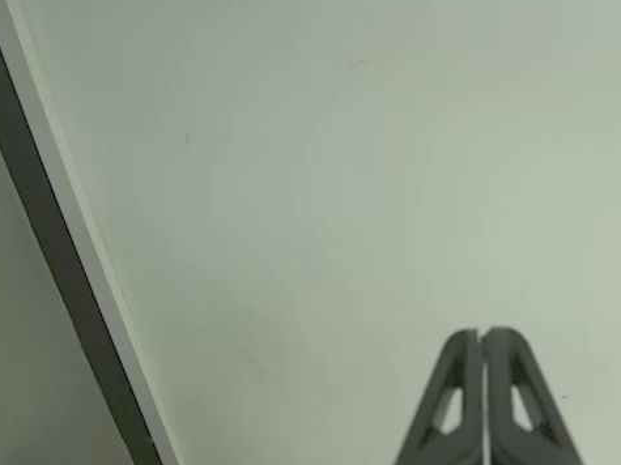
### Find the depth of the surface at (211, 140). In m, please. Roughly is fine. Just the number.
0.70

### Find the depth of the surface at (310, 50). In m, please. Roughly is fine. Just the number.
0.62

### Find the depth of the surface at (60, 176). In m, please. Roughly is fine. Just the number.
0.75

### Find the depth of the surface at (264, 293). In m, please. Roughly is fine. Just the number.
0.77

### Find the depth of the surface at (47, 180). In m, please. Roughly is fine. Just the number.
0.76

### Find the depth of the surface at (604, 137). In m, please. Roughly is fine. Just the number.
0.58

### Tell me the distance from the viewpoint to the surface at (566, 60). In m, please. Roughly is fine. Just the number.
0.56

### I need the actual distance from the surface at (211, 140) to the surface at (604, 137), not the on-screen one. In m, please. Roughly is fine. Just the number.
0.39

